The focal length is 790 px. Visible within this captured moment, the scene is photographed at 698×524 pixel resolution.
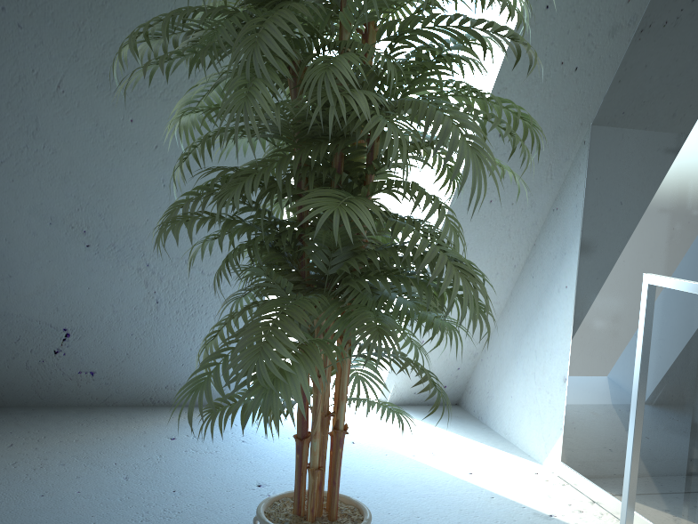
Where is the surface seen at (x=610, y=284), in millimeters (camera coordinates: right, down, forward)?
(931, 79, 2812)

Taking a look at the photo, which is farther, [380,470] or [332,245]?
[380,470]

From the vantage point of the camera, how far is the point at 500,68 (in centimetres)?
275

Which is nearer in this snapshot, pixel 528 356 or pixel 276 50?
pixel 276 50

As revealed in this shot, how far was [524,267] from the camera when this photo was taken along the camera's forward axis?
3.44 m

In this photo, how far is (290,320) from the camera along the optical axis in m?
1.54

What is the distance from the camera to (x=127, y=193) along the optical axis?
9.33 feet

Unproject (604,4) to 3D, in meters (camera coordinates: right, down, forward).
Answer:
(0.86, -0.87, 2.64)

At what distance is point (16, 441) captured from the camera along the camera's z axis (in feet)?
10.1

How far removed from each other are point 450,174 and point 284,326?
79 cm

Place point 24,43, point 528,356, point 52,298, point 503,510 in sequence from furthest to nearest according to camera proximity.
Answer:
point 528,356 → point 52,298 → point 503,510 → point 24,43

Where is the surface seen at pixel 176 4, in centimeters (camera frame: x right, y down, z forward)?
(-53, -79, 240)

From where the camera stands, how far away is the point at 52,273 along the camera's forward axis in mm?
3039

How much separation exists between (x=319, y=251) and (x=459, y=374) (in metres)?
2.28

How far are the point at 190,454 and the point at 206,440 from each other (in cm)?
18

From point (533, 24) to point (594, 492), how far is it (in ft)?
5.45

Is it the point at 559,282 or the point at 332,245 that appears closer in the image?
the point at 332,245

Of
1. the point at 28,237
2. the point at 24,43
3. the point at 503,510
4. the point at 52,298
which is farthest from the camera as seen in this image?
the point at 52,298

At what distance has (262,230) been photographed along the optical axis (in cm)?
172

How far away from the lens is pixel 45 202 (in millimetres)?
2812

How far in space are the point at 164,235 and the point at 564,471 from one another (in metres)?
1.98

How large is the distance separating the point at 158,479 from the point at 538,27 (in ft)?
6.69

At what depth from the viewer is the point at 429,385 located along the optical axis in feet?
6.66
